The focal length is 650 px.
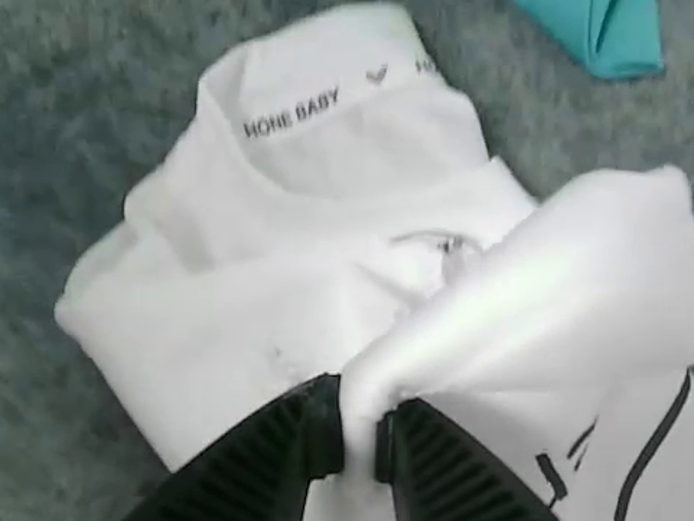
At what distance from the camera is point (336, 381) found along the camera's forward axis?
0.13 metres

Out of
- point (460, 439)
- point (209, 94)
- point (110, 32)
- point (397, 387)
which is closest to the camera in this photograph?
point (460, 439)

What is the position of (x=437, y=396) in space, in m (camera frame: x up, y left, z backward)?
(-0.029, -0.019, -0.135)

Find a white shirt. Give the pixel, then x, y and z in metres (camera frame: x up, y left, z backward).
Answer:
(345,251), at (0.002, 0.000, -0.145)

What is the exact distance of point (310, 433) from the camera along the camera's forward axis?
115 millimetres

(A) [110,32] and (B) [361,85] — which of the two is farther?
(A) [110,32]

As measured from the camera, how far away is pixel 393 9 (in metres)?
0.17

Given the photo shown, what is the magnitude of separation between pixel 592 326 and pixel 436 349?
0.03 meters

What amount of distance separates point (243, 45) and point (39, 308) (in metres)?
0.09

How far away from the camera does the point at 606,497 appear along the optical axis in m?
0.14

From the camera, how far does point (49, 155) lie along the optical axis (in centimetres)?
18.3

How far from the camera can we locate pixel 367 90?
16.1 centimetres

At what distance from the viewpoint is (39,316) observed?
0.18 metres

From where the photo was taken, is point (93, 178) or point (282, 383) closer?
point (282, 383)

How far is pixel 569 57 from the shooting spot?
183 mm

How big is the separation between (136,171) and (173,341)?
0.183 ft

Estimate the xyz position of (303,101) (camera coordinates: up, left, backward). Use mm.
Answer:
(39, 10, -162)

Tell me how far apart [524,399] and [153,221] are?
0.09 meters
